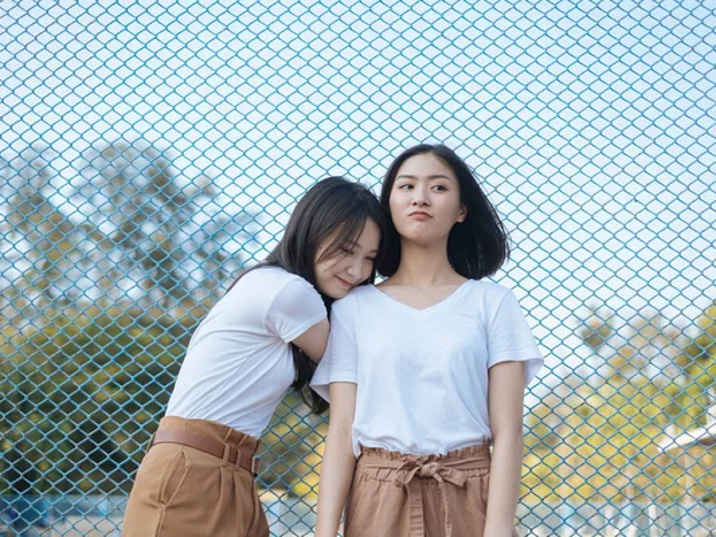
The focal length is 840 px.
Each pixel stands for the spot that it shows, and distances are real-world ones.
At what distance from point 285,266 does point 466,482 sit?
798 millimetres

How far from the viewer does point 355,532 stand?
2.28 m

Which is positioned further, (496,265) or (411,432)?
(496,265)

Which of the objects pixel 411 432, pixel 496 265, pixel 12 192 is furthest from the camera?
pixel 12 192

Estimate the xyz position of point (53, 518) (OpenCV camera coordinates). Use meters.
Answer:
(-1.68, 1.38, 4.62)

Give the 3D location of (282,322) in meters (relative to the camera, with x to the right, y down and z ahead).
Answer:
(-0.21, 0.15, 2.30)

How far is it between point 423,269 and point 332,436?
0.58m

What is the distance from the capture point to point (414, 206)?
249 cm

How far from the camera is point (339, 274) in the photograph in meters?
2.50

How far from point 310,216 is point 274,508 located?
2224mm

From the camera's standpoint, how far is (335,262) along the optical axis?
248 cm

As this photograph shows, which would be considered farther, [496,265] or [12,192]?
[12,192]

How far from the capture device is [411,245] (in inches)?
101

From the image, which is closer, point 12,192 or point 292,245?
point 292,245

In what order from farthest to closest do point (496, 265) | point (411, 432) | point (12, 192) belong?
point (12, 192)
point (496, 265)
point (411, 432)

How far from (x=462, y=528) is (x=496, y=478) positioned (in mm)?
159

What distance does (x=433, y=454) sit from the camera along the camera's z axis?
227 centimetres

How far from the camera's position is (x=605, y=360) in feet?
10.4

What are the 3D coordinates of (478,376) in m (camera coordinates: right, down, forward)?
(0.34, 0.30, 2.33)

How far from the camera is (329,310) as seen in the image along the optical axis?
2.54m

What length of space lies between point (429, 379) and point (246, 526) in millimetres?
633

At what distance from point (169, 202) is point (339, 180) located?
142 cm

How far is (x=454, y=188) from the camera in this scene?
254 centimetres
